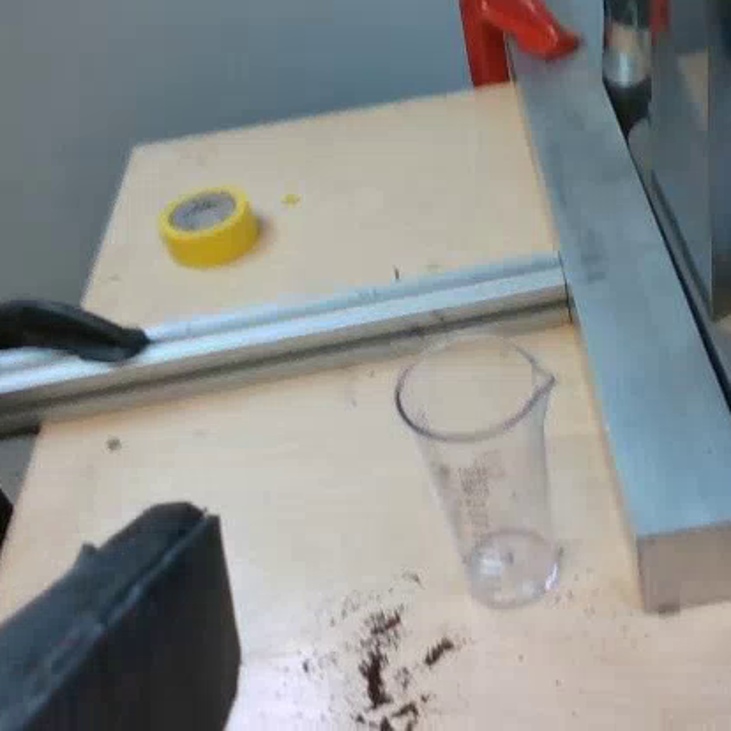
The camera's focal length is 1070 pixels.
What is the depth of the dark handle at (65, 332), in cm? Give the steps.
True size ≈ 2.4 cm
Opposite edges: (64, 351), (69, 303)
Apparent size = sqrt((69 - 64)^2 + (351 - 303)^2) = 48 px
Depth = focal length * true size / apparent size = 1070 * 2.4 / 48 = 53.5 cm
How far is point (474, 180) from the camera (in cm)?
67.3
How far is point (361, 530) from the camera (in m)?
0.470
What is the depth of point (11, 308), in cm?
54.4
